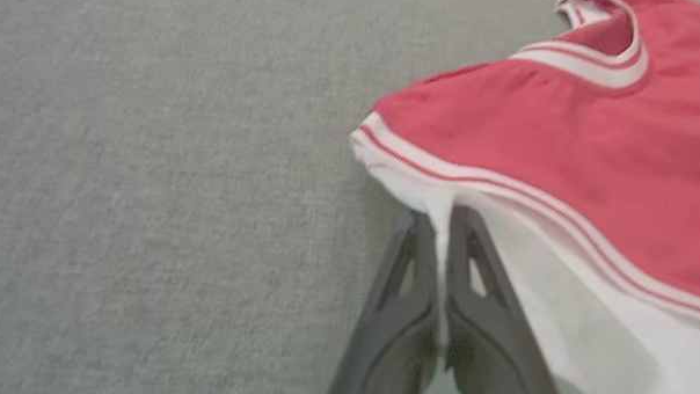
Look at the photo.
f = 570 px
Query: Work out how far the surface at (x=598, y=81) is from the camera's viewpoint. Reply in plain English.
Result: Around 23.1 cm.
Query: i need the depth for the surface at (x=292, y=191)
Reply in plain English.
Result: About 19.3 cm from the camera.
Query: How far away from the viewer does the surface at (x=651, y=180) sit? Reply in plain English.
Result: Its depth is about 20.4 cm.
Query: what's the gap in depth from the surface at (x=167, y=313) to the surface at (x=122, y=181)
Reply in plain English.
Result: Close to 3.0 cm.
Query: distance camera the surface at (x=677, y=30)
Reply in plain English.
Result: Looks like 29.9 cm.
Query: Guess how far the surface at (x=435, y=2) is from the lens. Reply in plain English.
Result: About 30.8 cm from the camera.
